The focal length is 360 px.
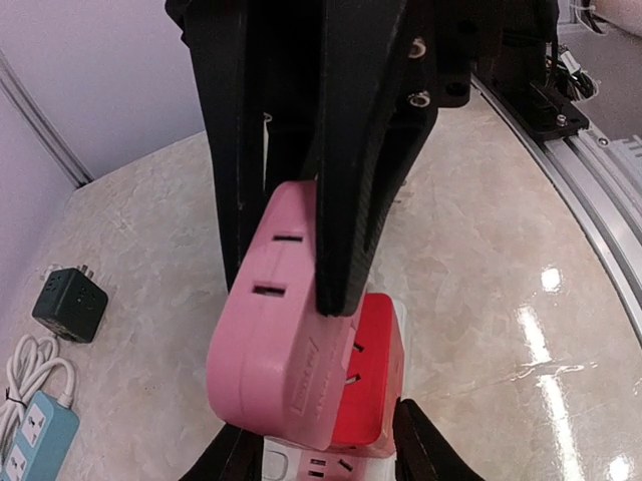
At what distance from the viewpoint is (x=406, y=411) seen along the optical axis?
0.08 m

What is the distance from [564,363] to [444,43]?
0.18 metres

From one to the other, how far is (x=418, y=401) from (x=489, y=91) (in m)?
0.34

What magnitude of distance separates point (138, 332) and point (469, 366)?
0.27m

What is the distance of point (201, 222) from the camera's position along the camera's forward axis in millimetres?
358

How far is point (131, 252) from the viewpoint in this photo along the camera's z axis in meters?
0.37

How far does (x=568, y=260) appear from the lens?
0.20m

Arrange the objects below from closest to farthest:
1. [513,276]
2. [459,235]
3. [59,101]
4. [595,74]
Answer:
[513,276] → [459,235] → [595,74] → [59,101]

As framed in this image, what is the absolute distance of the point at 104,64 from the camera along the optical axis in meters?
0.48

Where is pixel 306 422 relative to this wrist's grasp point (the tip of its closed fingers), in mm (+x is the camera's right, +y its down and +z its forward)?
(-4, -14, -28)

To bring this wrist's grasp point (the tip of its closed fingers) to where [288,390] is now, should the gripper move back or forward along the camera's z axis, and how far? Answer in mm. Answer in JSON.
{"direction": "back", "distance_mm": 35}

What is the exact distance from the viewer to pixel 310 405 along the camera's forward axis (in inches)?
2.66

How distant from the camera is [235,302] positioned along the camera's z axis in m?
0.07

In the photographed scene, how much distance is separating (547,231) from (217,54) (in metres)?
0.25

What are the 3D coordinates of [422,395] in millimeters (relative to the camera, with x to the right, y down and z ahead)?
(58, 89, 186)

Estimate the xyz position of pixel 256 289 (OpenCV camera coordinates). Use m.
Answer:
(-0.013, 0.009, 0.068)

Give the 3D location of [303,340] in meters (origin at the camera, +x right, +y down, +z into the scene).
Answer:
(-0.003, 0.018, 0.064)

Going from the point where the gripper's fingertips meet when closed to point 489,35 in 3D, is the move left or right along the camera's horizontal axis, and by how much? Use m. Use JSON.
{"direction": "right", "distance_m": 0.048}

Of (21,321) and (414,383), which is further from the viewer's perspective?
(21,321)

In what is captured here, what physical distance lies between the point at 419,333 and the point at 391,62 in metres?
0.18

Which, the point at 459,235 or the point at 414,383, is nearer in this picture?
the point at 414,383

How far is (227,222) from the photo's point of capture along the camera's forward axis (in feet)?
0.25

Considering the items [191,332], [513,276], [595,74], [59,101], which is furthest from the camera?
[59,101]

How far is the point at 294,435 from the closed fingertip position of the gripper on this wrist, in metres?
0.04

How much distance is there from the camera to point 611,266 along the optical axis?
0.19 meters

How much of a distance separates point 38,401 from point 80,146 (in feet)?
1.83

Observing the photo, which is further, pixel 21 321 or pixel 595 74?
pixel 21 321
